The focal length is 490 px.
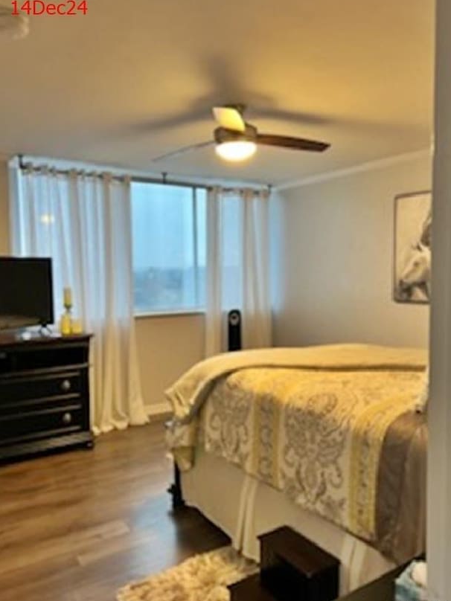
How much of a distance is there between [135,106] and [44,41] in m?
0.82

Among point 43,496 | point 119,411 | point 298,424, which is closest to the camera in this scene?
point 298,424

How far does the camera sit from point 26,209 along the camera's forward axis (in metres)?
4.05

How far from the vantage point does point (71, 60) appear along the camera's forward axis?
2.22 meters

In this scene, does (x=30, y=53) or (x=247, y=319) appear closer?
(x=30, y=53)

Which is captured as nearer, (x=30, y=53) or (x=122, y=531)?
(x=30, y=53)

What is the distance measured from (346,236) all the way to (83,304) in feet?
8.29

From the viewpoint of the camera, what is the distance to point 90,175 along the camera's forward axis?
4.32m

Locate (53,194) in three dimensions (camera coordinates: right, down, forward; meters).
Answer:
(-1.48, -0.91, 4.16)

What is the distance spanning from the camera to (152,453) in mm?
3798

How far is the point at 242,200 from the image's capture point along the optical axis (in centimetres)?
526

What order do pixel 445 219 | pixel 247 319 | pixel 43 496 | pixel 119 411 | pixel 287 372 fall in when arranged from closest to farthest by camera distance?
pixel 445 219 < pixel 287 372 < pixel 43 496 < pixel 119 411 < pixel 247 319

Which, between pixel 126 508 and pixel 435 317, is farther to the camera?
pixel 126 508

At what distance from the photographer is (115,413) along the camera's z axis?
14.7ft

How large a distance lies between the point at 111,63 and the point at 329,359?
1.85 m

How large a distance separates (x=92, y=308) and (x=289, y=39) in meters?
2.98

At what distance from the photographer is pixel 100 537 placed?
8.44 feet

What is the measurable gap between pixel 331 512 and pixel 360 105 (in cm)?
223

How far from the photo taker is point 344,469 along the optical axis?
1.80 metres

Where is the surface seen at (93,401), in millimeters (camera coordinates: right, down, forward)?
(-1185, 904, 4363)

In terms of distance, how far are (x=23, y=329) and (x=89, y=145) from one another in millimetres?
1582

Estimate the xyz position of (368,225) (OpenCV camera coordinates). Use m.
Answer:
(1.30, -0.68, 4.44)

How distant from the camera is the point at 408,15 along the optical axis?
6.12 ft
